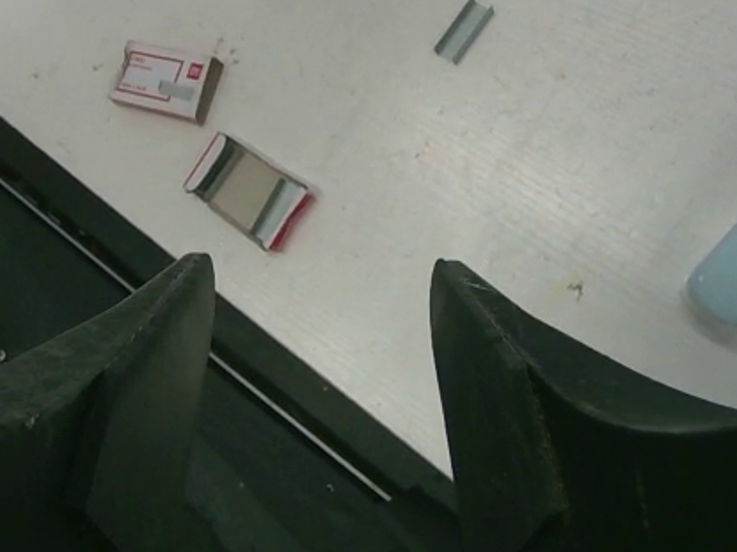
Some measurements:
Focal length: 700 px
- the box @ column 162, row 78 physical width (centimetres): 3.9
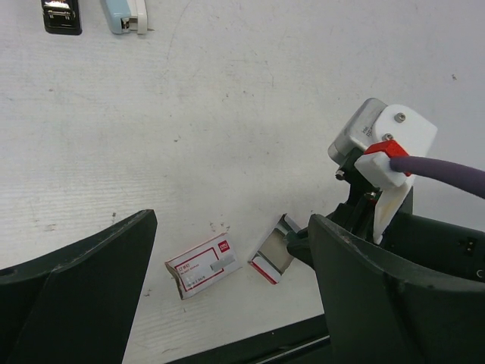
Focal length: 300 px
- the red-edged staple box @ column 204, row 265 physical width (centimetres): 4.0
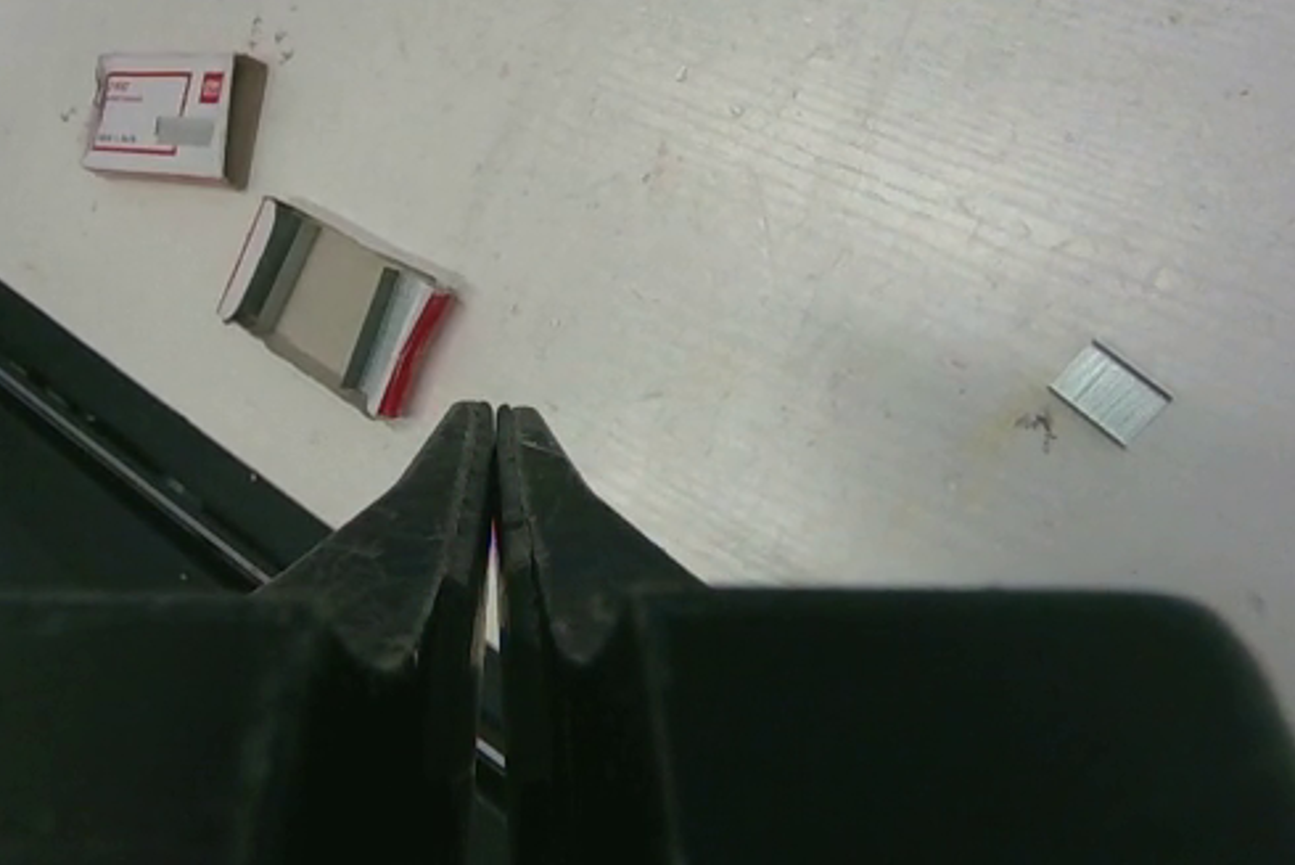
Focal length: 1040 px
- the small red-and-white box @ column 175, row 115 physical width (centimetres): 4.0
